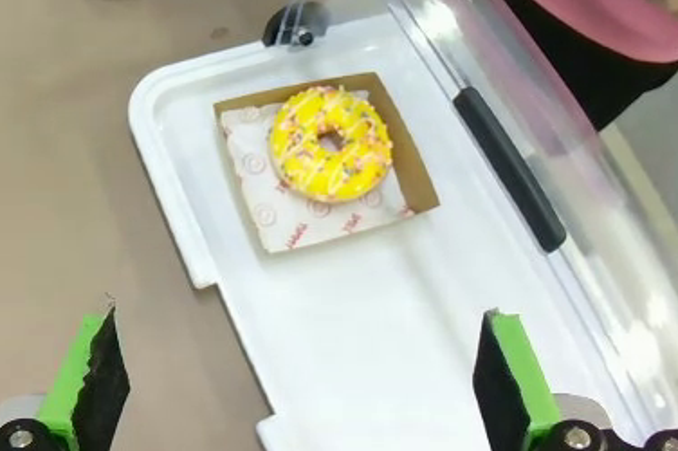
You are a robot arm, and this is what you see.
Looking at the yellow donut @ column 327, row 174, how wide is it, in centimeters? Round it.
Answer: 9 cm.
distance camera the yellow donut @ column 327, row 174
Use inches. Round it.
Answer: 19 in.
